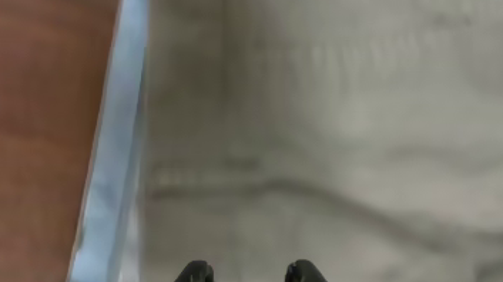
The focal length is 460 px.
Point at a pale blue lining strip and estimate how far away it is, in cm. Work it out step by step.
Pixel: (101, 220)
Endpoints: (96, 134), (141, 143)
Span in the image = √((141 - 96)² + (143 - 134)²) = 46 px
Real span ≈ 2.0 cm
Distance from the camera = focal length × real span / span in the image = 460 × 2.0 / 46 = 20.0 cm
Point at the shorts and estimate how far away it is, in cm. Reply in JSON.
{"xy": [392, 91], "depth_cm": 26.0}
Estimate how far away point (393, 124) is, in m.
0.253
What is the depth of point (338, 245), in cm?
22.7
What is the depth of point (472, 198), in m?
0.255
